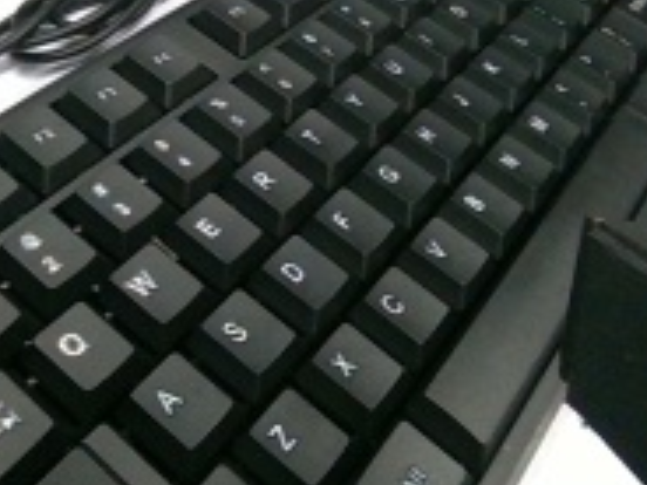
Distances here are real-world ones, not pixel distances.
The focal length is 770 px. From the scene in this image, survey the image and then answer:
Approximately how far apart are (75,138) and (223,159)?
1.27 inches

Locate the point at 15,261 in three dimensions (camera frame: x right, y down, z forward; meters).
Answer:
(-0.058, 0.004, 0.137)

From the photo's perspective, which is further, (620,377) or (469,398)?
(469,398)

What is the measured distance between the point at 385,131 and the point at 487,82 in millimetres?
39

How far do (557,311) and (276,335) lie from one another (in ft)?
0.211

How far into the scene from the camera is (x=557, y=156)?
7.90 inches

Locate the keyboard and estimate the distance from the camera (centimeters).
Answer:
[342, 191], 17.1 centimeters

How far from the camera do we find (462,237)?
17.4 centimetres

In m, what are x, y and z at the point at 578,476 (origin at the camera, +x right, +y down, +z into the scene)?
(0.051, 0.048, 0.168)

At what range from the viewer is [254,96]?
186 millimetres

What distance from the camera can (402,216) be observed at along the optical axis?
17.5 cm

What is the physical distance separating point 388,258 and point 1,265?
81 millimetres

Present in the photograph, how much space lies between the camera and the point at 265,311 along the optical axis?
0.484ft

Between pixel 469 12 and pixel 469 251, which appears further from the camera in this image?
pixel 469 12

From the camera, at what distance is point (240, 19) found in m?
0.195

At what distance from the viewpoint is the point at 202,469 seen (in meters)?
0.130

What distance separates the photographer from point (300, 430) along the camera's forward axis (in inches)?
5.35

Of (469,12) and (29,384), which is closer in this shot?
(29,384)
